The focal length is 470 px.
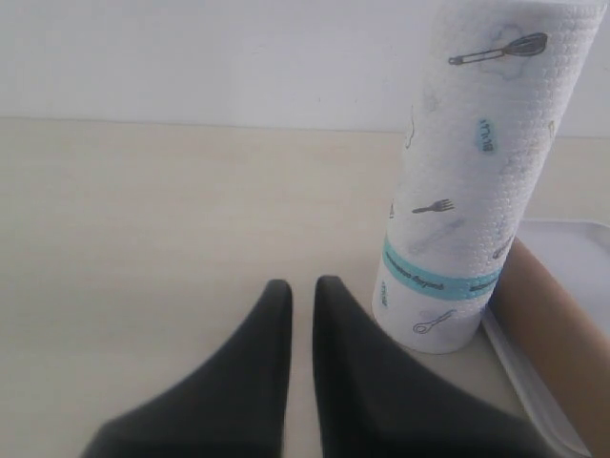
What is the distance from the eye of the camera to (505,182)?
0.854ft

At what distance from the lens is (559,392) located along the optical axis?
306mm

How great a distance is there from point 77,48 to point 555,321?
1.970 feet

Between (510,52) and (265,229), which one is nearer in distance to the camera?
(510,52)

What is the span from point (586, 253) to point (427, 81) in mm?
313

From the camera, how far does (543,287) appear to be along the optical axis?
0.329m

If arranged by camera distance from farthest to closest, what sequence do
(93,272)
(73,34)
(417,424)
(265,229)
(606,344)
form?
(73,34) → (265,229) → (93,272) → (606,344) → (417,424)

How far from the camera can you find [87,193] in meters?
0.497

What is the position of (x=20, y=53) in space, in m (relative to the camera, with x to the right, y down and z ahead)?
(-0.357, -0.194, 0.598)

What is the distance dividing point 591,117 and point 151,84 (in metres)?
0.632

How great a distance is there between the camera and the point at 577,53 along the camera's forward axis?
22.6 centimetres

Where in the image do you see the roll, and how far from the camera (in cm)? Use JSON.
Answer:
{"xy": [476, 173], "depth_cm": 25.9}

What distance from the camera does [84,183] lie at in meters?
0.514

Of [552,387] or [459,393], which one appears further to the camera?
[552,387]

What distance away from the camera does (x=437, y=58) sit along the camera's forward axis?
0.245 meters

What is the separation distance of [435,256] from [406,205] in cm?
3.7

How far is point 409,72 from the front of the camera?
2.104ft

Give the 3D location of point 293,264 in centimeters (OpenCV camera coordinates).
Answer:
(-0.9, 5.1, 41.9)
